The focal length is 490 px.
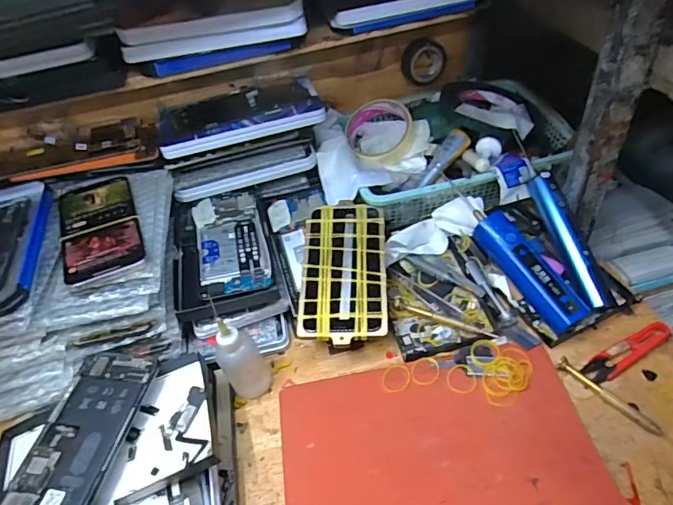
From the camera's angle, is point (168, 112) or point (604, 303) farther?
point (168, 112)

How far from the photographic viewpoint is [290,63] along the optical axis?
60.5cm

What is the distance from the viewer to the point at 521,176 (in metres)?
0.532

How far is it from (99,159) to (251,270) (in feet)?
0.707

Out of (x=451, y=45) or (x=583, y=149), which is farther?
(x=451, y=45)

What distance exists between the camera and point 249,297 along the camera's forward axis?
487mm

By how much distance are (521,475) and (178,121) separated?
0.476 metres

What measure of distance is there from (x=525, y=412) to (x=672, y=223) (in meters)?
0.413

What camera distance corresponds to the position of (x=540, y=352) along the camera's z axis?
0.459 m

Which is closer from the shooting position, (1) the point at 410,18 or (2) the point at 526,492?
(2) the point at 526,492

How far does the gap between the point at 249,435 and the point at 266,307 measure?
0.396ft

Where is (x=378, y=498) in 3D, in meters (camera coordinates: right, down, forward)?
(0.034, 0.193, 0.387)

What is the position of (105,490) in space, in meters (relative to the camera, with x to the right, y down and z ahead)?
(-0.173, 0.179, 0.375)

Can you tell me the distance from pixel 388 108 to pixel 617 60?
28.6cm

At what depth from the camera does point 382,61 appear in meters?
0.623

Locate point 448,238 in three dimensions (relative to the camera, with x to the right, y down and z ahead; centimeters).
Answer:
(12.6, -1.6, 55.4)

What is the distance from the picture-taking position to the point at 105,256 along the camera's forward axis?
441mm

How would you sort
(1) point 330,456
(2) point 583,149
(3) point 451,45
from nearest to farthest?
(1) point 330,456
(2) point 583,149
(3) point 451,45

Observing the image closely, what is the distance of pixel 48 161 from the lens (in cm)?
54.8

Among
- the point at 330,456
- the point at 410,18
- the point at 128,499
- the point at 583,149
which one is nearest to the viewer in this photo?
the point at 128,499

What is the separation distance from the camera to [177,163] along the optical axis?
0.555 metres

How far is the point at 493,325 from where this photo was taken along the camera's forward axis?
486 millimetres

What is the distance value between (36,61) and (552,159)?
530 mm
